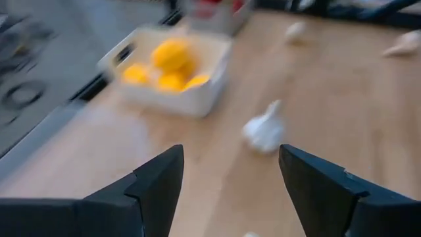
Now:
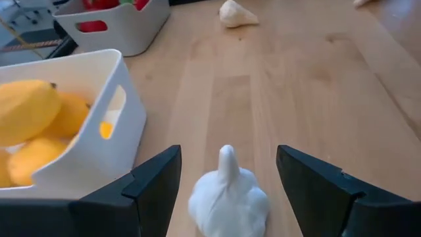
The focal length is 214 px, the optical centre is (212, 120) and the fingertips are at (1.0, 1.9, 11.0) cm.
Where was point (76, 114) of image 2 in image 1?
[191, 67]
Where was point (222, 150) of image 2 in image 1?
[272, 104]
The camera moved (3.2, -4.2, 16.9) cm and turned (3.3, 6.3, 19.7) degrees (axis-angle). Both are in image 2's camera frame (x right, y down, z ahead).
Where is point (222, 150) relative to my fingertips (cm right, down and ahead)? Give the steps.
In image 1: (272, 104)
Lens distortion: small
Corrected for the turn = (272, 104) rotated by (-3.3, -6.3, -19.7) degrees = (241, 102)
Parallax in y = 102 - 150 = -48 px
Pixels from centre = 102 - 120 = -18 px
Depth = (focal length × move down - pixels from centre × move ahead) / parallax = (214 × (-4.2) - (-18) × 16.9) / (-48) = (-898.8 - (-304.2)) / (-48) = -594.6 / (-48) = 12.4 cm
Right of the camera = (x - centre x) × depth / focal length = (222 - 212) × 12.4 / 214 = 0.6 cm
Down from the camera = (y - centre y) × depth / focal length = (150 - 120) × 12.4 / 214 = 1.7 cm
Offset = (right, down, depth) - fingertips = (0.6, 1.7, 12.4) - (1.0, 1.9, 11.0) = (-0.4, -0.2, 1.4) cm
Between the fingers? maybe
